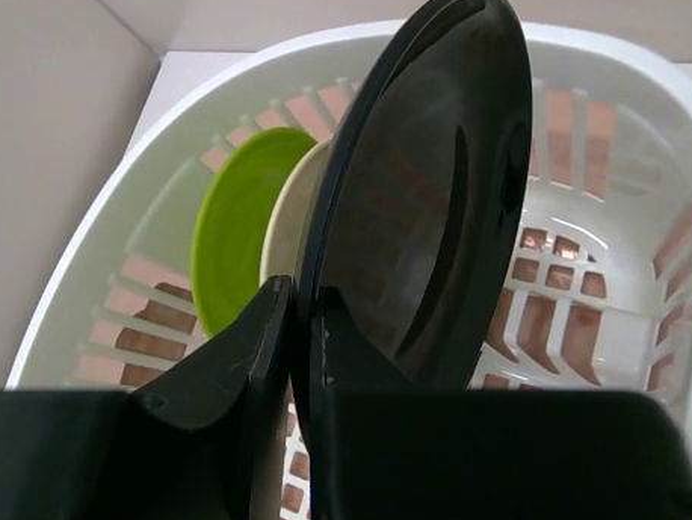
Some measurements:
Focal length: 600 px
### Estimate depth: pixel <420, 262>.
19.8 centimetres.

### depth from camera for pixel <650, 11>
I'd say 36.9 centimetres.

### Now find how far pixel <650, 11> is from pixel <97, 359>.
Approximately 40.9 centimetres.

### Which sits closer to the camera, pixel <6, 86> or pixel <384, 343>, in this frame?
I'd say pixel <384, 343>.

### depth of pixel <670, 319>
It's 27.3 centimetres away.

